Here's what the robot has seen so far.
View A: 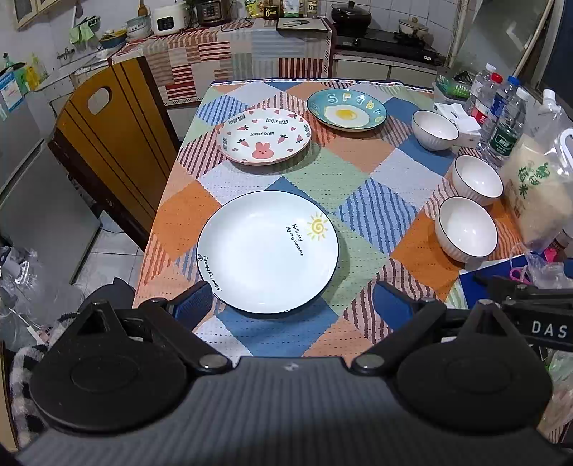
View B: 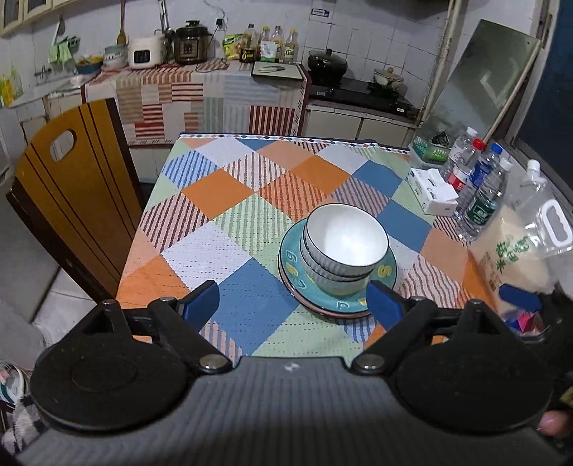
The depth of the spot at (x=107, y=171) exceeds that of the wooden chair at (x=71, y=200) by 13.3 cm.
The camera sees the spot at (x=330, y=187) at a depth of 65.2 cm.
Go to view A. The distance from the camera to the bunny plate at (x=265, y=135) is 57.0 cm.
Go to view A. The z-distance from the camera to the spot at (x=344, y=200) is 47.1 cm.
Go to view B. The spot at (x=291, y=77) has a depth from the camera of 129.0 cm.
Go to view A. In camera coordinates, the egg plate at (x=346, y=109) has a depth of 64.4 cm.
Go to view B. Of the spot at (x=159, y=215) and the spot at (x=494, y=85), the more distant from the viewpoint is the spot at (x=494, y=85).
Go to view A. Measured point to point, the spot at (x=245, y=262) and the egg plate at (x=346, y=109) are 48.5 cm apart.
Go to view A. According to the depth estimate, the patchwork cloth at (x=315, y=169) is 51.9 cm from the camera.
